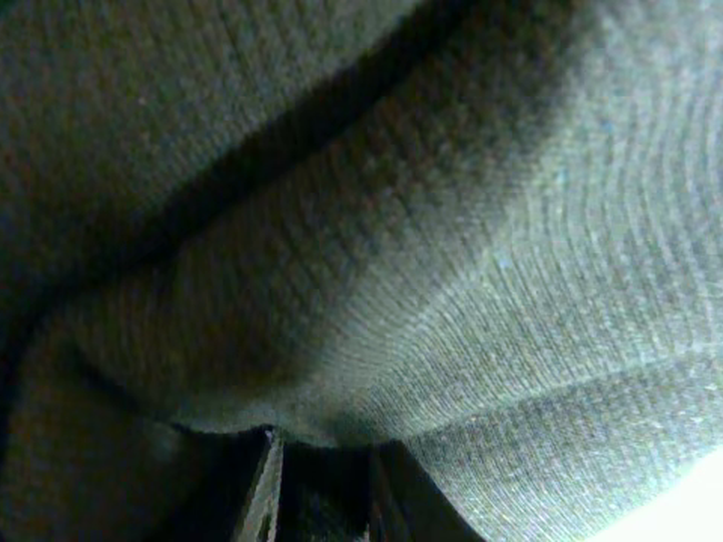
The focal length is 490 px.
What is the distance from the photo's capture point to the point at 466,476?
8.7cm

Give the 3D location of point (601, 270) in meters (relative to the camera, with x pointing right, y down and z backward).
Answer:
(0.037, 0.000, -0.078)

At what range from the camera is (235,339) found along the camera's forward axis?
0.243 ft

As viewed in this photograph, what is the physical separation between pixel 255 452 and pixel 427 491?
0.027 metres

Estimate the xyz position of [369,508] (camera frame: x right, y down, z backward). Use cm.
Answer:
(0.1, 4.1, -8.4)

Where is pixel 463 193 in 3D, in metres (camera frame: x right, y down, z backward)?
(0.014, -0.011, -0.068)

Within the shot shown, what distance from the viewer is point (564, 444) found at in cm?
8.8

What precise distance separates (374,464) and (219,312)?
0.035 meters

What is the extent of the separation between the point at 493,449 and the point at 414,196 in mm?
48

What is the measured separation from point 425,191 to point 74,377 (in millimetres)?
64

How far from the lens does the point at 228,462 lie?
0.236ft

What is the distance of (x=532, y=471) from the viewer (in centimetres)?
8.8

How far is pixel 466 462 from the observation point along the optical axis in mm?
87

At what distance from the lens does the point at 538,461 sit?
0.088 m

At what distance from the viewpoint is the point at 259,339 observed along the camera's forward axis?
7.4 cm

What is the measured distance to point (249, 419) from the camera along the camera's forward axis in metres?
0.081
